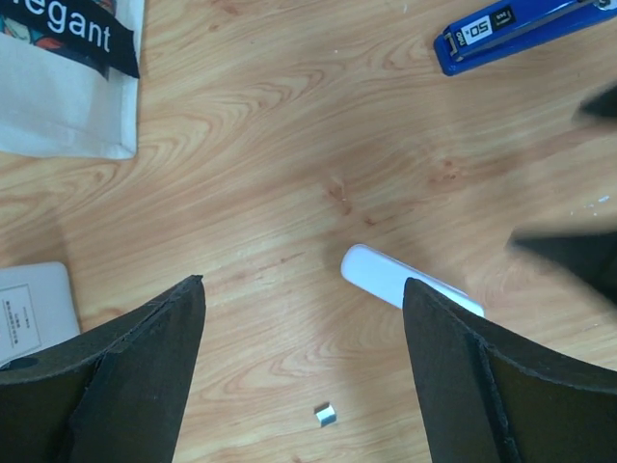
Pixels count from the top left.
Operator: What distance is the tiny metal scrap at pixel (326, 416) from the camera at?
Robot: 342 mm or so.
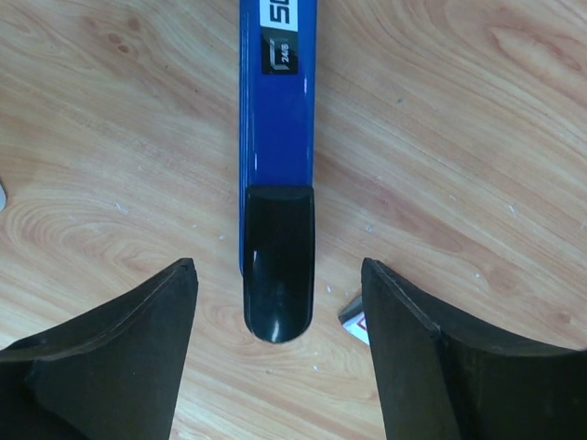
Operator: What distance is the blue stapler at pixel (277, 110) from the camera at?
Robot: 142 mm or so.
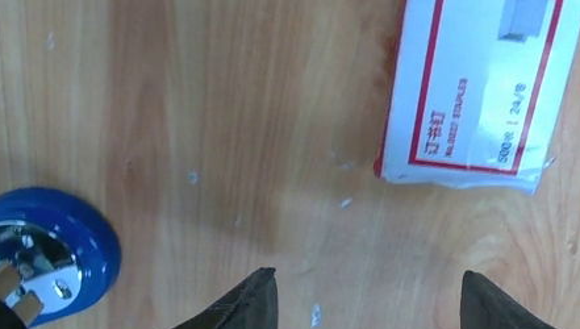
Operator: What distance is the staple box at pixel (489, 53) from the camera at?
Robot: 121 mm or so.
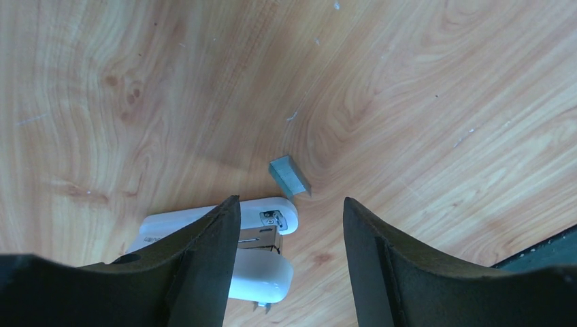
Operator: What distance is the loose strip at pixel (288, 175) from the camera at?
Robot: 168 mm or so.
